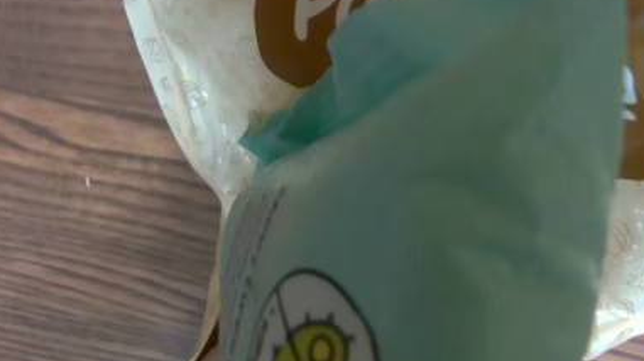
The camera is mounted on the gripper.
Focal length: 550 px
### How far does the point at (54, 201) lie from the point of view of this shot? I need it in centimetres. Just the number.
18.3

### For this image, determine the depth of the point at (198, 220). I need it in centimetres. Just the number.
17.7

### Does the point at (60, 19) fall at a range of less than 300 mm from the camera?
yes

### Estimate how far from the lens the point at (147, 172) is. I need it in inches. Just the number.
6.9

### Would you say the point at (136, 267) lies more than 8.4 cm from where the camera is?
yes

